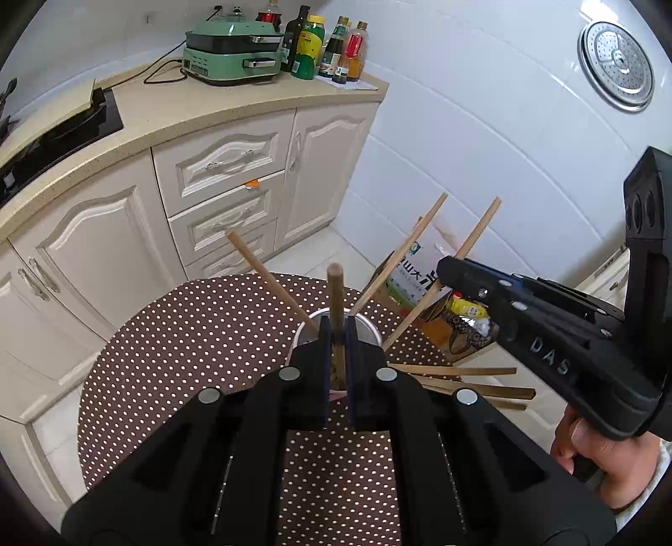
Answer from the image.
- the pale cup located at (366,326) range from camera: 0.234 meters.
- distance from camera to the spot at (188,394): 0.231 meters.
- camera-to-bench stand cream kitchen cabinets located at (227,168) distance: 0.605 meters.
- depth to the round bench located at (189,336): 0.271 meters.
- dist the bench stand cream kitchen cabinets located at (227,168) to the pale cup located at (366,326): 0.570 meters.
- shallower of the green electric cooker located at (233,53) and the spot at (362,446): The spot at (362,446).
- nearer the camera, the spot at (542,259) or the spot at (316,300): The spot at (316,300).
